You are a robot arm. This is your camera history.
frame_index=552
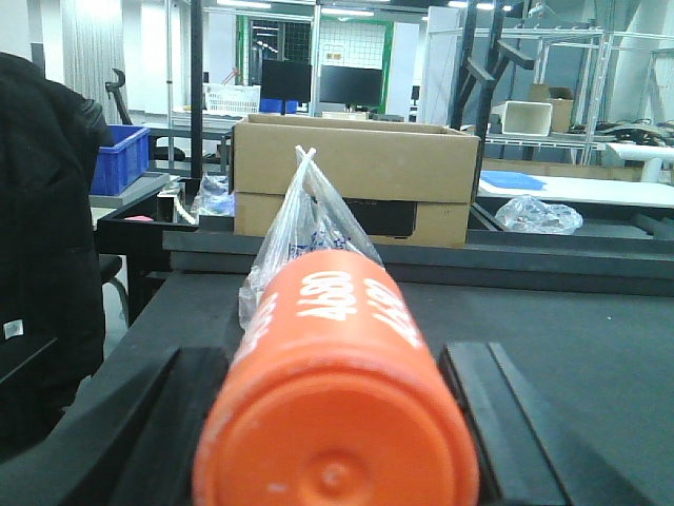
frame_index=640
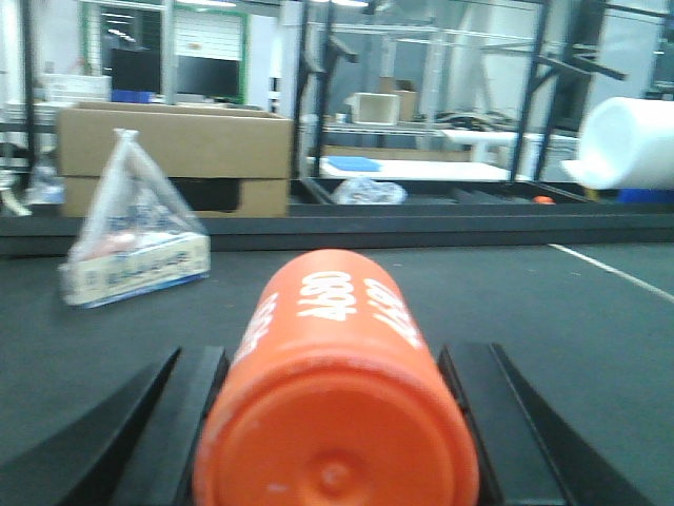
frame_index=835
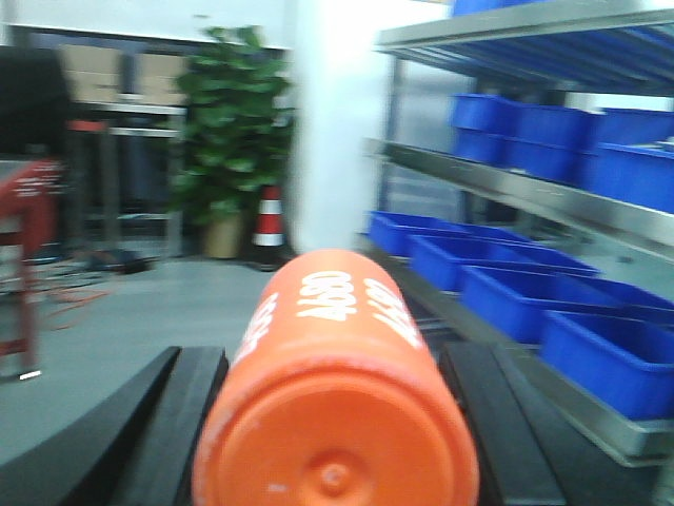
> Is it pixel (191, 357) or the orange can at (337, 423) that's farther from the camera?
pixel (191, 357)
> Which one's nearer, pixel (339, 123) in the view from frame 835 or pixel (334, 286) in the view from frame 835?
pixel (334, 286) in the view from frame 835
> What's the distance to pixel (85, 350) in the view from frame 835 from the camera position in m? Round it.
2.58 meters
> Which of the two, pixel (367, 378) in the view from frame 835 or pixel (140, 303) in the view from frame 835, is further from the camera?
pixel (140, 303) in the view from frame 835
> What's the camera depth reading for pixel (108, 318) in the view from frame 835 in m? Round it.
2.93 meters
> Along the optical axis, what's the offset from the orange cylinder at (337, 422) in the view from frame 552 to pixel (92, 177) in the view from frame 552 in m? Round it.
1.06 meters
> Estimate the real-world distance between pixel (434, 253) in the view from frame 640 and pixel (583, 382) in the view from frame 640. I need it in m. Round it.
0.52 meters
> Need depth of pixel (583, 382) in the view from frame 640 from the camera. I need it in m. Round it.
0.73 meters
